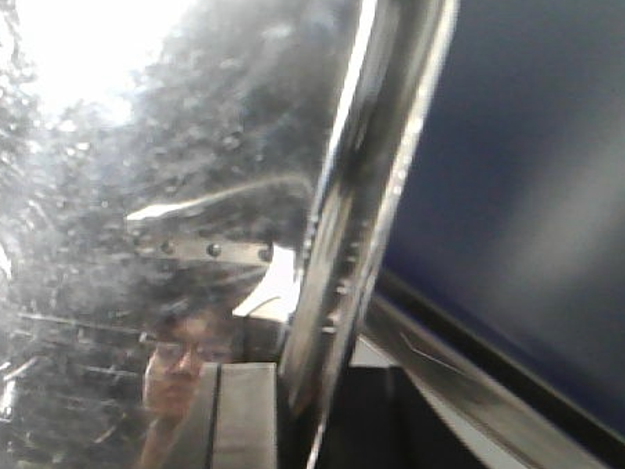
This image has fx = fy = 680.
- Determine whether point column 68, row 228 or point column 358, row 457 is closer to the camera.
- point column 358, row 457
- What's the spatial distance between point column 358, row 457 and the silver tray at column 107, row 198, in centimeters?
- 7.4 cm
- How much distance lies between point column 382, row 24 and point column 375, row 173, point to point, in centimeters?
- 2.7 cm
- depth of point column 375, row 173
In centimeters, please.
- 12.6 cm
